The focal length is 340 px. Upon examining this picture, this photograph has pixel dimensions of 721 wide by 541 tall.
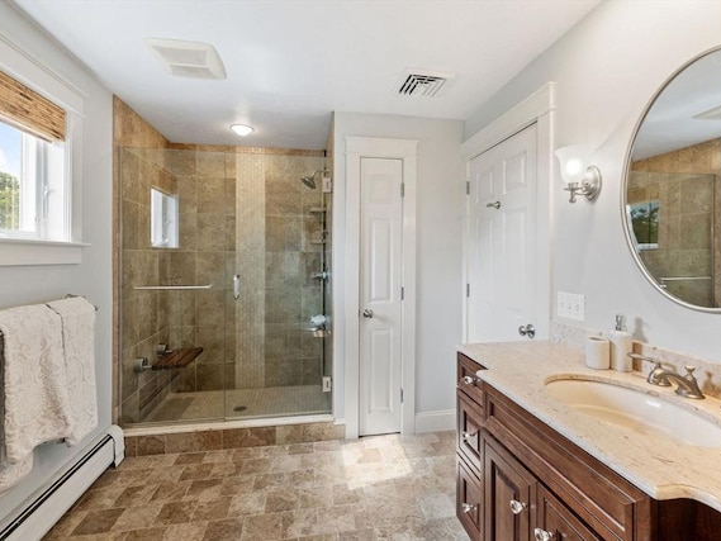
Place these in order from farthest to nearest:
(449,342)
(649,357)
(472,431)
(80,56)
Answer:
1. (449,342)
2. (80,56)
3. (472,431)
4. (649,357)

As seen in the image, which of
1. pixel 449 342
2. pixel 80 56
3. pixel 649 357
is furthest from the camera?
pixel 449 342

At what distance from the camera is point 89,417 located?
1.81 metres

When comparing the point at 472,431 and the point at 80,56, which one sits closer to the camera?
the point at 472,431

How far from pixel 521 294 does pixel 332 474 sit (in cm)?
158

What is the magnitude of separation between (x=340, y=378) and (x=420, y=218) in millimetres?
1349

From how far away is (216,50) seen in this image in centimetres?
181

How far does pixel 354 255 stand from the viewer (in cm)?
250

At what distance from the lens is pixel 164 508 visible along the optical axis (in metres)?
1.84

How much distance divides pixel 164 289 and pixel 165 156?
1106mm

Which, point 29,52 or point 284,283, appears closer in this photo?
point 29,52

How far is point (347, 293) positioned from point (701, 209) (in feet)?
6.20

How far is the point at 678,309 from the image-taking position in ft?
3.79

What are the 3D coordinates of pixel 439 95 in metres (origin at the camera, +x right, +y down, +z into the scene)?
(0.52, -1.16, 2.28)

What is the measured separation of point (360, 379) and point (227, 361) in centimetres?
134

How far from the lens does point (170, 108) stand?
8.26 ft

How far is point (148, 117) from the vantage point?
8.83 feet

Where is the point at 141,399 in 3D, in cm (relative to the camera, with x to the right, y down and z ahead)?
(-164, 97, 259)

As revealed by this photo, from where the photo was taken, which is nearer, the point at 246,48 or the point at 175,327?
the point at 246,48

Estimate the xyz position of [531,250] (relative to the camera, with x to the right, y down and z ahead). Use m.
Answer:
(0.95, -0.11, 1.89)

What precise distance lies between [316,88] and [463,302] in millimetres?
1843

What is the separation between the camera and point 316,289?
119 inches

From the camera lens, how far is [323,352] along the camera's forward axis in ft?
9.62
